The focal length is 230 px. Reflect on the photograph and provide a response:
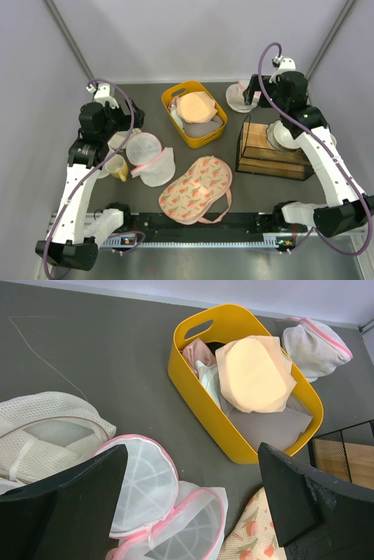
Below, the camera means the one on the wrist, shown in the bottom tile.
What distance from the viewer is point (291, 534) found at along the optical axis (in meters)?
0.099

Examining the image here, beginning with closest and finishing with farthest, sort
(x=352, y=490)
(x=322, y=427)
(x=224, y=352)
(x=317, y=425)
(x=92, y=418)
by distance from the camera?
(x=352, y=490) < (x=92, y=418) < (x=224, y=352) < (x=317, y=425) < (x=322, y=427)

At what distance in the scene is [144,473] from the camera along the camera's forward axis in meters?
0.405

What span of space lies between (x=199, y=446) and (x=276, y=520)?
1.173 ft

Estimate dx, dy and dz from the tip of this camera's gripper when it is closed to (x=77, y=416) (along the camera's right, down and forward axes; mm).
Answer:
(-169, -24, 190)

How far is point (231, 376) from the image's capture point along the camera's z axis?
15.95 inches

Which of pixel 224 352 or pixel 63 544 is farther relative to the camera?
pixel 224 352

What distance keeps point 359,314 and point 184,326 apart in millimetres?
708

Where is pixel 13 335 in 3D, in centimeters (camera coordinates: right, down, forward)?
(-34.1, -16.4, 43.6)

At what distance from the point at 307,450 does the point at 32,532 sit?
59.5 cm

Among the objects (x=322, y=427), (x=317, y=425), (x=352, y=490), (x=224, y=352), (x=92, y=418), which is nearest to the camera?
(x=352, y=490)

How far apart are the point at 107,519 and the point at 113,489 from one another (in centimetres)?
1.6

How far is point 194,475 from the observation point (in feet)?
1.484

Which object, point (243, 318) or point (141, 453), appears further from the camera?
point (243, 318)

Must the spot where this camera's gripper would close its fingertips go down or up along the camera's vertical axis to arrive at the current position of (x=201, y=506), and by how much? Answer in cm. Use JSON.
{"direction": "down", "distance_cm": 12.2}

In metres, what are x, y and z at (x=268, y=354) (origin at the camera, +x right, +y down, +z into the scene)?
(0.150, -0.125, 0.434)

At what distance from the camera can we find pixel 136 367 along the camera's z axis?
489 millimetres

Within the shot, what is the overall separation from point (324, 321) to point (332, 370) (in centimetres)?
28.4

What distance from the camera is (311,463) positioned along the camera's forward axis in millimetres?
545

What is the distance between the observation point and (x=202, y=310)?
60.4 centimetres

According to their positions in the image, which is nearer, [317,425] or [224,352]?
[224,352]

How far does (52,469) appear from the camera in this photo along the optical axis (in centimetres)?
36.1

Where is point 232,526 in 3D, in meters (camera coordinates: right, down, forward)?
(0.082, 0.206, 0.441)

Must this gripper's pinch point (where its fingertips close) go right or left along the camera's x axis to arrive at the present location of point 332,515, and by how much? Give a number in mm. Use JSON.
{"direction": "right", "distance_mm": 43}

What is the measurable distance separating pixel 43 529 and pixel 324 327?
0.685 metres

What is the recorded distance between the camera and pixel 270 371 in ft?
1.436

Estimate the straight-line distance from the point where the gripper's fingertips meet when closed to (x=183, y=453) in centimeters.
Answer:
31.4
